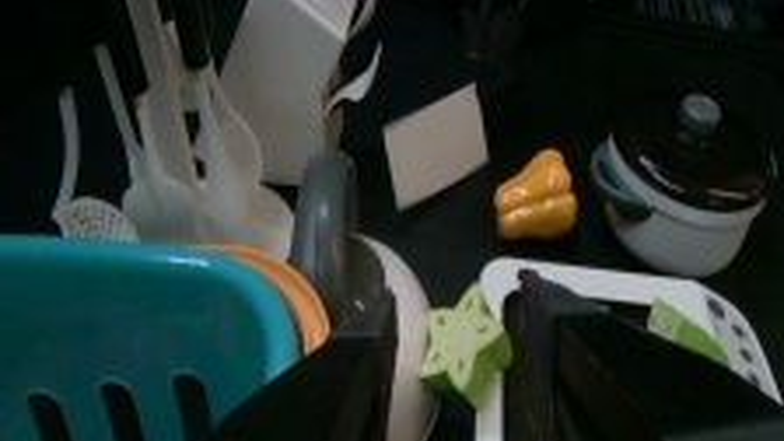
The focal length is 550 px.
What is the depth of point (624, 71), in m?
0.69
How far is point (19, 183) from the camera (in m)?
0.51
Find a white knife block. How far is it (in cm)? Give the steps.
Location: (281, 68)
Endpoints: (227, 53), (339, 65)
Apparent size = √((339 − 227)² + (65 − 53)²) = 113 px
Physical size ≈ 9.0 cm
Distance from the camera = focal length × physical size ÷ apparent size = 550 × 9.0 ÷ 113 = 43.8 cm
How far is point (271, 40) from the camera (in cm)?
43.7
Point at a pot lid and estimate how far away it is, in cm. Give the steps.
Location: (694, 152)
Endpoints: (666, 198), (722, 109)
Apparent size = √((722 − 666)² + (198 − 109)²) = 105 px
Physical size ≈ 8.0 cm
Distance from the camera = focal length × physical size ÷ apparent size = 550 × 8.0 ÷ 105 = 41.9 cm
